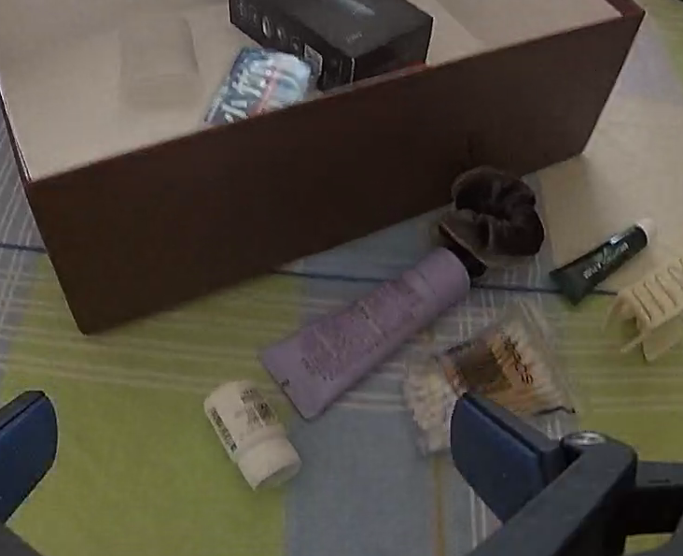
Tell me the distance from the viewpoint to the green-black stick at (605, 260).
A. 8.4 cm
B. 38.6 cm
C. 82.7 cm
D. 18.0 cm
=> B.
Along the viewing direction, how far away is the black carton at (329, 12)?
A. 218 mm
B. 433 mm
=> B.
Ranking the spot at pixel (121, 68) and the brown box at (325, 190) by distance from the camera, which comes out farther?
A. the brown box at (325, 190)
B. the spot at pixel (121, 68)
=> B.
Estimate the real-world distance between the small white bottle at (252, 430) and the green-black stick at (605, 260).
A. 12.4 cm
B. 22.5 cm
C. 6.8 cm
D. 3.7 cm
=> B.
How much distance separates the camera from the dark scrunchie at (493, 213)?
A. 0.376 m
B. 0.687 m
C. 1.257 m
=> A.
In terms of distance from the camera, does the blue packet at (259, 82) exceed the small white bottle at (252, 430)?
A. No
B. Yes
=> B.
